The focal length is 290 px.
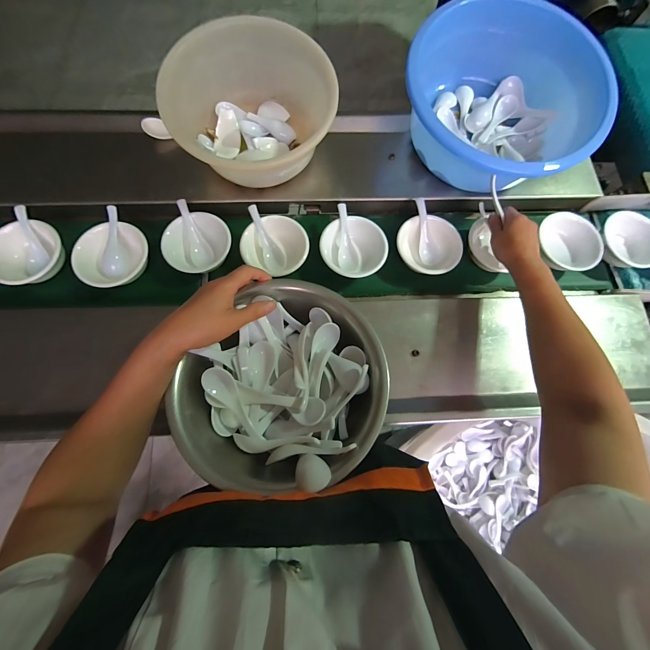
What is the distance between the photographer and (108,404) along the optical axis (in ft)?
0.914

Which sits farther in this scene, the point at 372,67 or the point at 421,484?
the point at 372,67

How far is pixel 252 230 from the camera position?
0.492 m

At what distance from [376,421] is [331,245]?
318 mm

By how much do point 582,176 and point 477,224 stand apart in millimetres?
260

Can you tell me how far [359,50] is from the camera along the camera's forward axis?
1906 millimetres

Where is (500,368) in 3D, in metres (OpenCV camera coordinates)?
(0.282, 0.069, 0.458)

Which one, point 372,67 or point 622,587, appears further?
point 372,67

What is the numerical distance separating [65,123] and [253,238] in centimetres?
50.6

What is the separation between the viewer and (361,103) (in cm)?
201.7

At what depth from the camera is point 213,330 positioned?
30.4 centimetres

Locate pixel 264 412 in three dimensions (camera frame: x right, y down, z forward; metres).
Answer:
(-0.078, 0.113, 0.369)

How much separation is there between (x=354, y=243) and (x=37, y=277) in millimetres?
522

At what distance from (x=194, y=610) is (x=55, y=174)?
2.619 ft

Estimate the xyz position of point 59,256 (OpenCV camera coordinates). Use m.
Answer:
(-0.453, -0.117, 0.487)

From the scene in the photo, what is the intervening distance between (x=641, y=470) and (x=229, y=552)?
34.3 centimetres

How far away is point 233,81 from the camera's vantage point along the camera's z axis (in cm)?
50.6

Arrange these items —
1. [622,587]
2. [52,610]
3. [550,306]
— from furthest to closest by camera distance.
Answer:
[550,306] → [52,610] → [622,587]

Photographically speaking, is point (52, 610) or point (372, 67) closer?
point (52, 610)

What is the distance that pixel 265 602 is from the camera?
0.171 m

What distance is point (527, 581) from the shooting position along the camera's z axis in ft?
0.563

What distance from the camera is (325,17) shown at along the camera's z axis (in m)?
1.964

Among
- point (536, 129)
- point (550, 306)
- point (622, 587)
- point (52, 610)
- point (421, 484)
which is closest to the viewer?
point (622, 587)
